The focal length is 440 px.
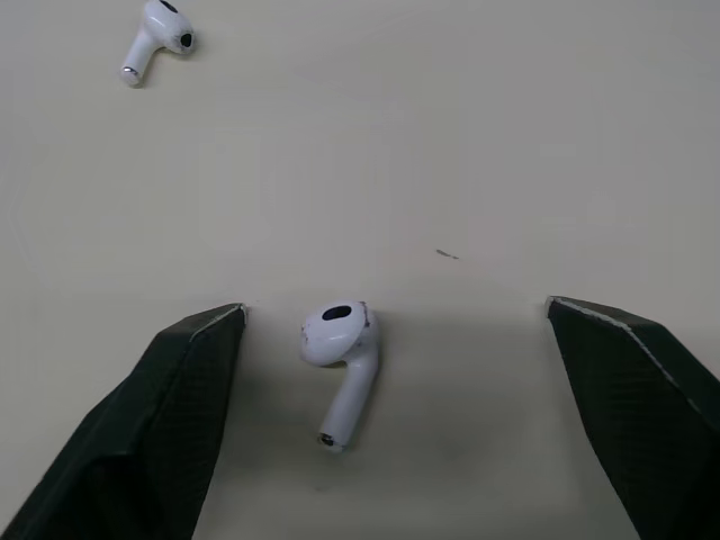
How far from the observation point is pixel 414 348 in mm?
98

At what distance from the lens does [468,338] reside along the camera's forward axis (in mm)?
99

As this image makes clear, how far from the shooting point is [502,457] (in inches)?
3.52

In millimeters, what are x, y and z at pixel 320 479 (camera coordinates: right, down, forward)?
(-8, 42, 87)

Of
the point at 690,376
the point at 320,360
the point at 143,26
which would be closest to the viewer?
the point at 690,376

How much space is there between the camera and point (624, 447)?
72mm

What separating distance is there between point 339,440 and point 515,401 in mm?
39

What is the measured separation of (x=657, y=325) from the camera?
0.073 metres

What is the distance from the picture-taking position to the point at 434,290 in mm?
102

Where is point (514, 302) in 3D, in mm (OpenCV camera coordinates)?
(35, 7, 102)

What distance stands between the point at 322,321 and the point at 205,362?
0.023 meters

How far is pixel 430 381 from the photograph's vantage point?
0.312 feet

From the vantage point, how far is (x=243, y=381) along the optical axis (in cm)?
9.5

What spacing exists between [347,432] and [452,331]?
32 mm

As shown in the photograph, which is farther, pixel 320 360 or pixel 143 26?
pixel 143 26

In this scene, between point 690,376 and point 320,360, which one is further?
point 320,360

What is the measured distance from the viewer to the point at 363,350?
8.9 cm

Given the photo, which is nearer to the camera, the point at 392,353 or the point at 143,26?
the point at 392,353

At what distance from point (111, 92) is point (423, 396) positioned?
12.4 centimetres

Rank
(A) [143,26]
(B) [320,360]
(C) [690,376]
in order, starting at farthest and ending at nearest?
1. (A) [143,26]
2. (B) [320,360]
3. (C) [690,376]

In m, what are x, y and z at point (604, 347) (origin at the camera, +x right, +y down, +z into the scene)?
(0.043, 0.013, 0.077)

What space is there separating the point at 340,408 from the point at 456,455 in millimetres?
26

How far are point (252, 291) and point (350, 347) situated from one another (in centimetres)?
3.1
